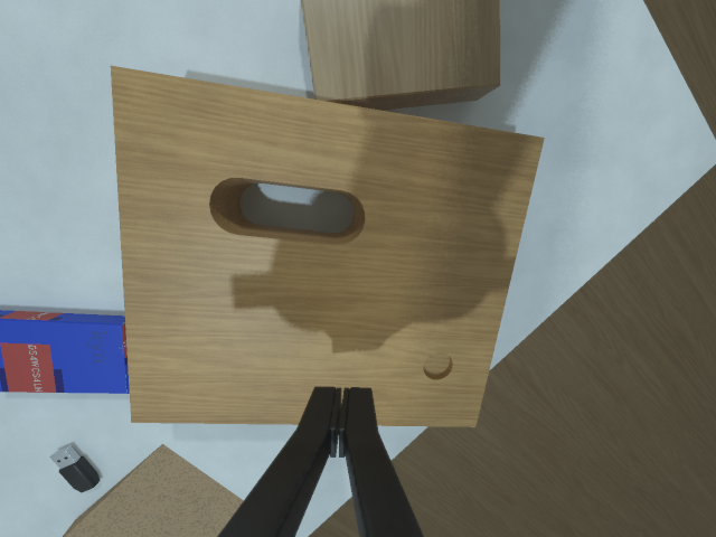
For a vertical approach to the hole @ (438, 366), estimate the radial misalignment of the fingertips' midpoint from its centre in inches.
2.3 in
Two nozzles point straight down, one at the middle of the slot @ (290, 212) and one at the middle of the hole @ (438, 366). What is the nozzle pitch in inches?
4.7 in
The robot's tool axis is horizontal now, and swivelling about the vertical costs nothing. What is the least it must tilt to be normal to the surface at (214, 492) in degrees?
79°
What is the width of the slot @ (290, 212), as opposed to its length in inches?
1.0 in
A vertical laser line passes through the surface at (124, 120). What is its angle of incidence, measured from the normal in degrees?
0°
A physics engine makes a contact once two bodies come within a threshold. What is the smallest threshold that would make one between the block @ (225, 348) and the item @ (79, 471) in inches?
3.7 in
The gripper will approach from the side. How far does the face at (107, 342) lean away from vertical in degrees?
90°
